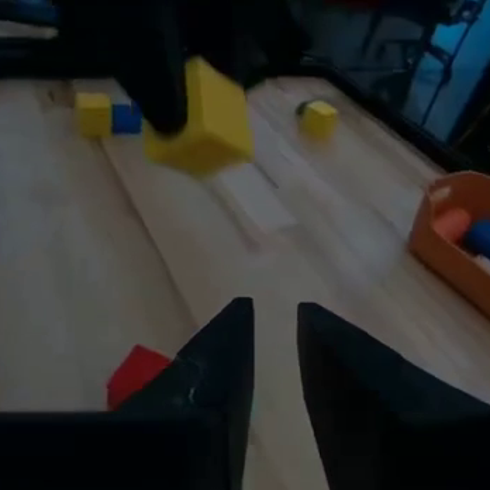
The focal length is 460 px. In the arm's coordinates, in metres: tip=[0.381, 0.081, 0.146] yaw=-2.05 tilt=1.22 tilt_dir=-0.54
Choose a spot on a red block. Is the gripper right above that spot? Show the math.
Red block: at (145, 362)
Where the gripper would land: below the image
Error right in the image ≈ -0.040 m
Error up in the image ≈ 0.072 m
Image right, in the arm's axes = (cos(yaw), sin(yaw)) = (cos(-2.05), sin(-2.05)) = (-0.461, -0.887)
Image up, in the arm's axes = (-sin(yaw), cos(yaw)) = (0.887, -0.461)
Move = error right × image right + error up × image up = -0.040 × (-0.461, -0.887) + 0.072 × (0.887, -0.461) = (0.082, 0.002) m
Goal = tip + move = (0.381, 0.081) + (0.082, 0.002) = (0.463, 0.083) m
Length of the move = √(0.082² + 0.002²) = 0.082 m
Lined up (within 0.02 m)? 0.082 ≥ 0.02, so no
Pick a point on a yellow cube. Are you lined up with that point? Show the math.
Yellow cube: at (211, 145)
Where the gripper would land: below the image
Error right in the image ≈ -0.020 m
Error up in the image ≈ 0.072 m
Image right, in the arm's axes = (cos(yaw), sin(yaw)) = (cos(-2.05), sin(-2.05)) = (-0.461, -0.887)
Image up, in the arm's axes = (-sin(yaw), cos(yaw)) = (0.887, -0.461)
Move = error right × image right + error up × image up = -0.020 × (-0.461, -0.887) + 0.072 × (0.887, -0.461) = (0.073, -0.015) m
Goal = tip + move = (0.381, 0.081) + (0.073, -0.015) = (0.454, 0.066) m
Length of the move = √(0.073² + (-0.015)²) = 0.075 m
Lined up (within 0.02 m)? 0.075 ≥ 0.02, so no
